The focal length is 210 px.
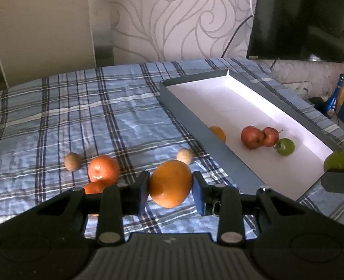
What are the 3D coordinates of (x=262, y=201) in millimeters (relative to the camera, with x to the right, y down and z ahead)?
(41, 28, 84)

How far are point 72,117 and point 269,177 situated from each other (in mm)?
343

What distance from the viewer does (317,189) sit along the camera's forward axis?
24.0 centimetres

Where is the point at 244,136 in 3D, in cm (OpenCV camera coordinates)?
(10.7, -0.5, 29.2)

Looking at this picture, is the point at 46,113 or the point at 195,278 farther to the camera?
the point at 46,113

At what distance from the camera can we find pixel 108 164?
0.235 m

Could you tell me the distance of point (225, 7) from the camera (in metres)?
0.582

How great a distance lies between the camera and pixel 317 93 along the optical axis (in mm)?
1124

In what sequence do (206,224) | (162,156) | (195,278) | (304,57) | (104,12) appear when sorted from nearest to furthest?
(195,278), (206,224), (162,156), (104,12), (304,57)

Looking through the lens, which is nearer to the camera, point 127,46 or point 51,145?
point 51,145

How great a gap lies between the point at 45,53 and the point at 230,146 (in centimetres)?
51.2

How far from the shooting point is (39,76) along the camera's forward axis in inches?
18.78

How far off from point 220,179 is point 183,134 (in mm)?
98

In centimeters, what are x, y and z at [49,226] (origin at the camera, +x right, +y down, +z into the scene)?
(-4.4, 3.2, 6.1)

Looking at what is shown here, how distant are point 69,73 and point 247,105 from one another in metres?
0.390

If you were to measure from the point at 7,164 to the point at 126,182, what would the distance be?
206 mm

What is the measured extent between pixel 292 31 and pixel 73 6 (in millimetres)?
773

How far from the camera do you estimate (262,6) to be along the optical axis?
52.7 cm

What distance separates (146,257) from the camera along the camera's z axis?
5.1cm

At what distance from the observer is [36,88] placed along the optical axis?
370mm

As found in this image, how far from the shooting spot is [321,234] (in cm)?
5.2

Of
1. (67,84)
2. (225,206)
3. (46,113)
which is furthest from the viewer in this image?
(67,84)
